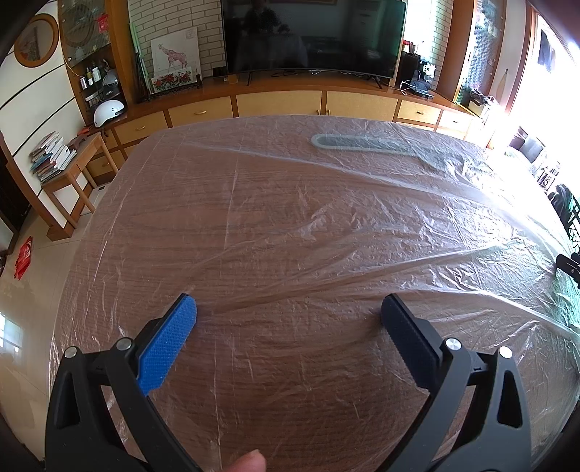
Measured from the camera, the grey strip at (363, 143) is 8 in away.
The distance of the grey strip at (363, 143) from the crinkled plastic sheet at (326, 204) is about 4 in.
Between point (265, 317) and the crinkled plastic sheet at (326, 204), the nearer to the camera turns out to be point (265, 317).
Comparing point (160, 118) and point (198, 322), the more distant object is point (160, 118).
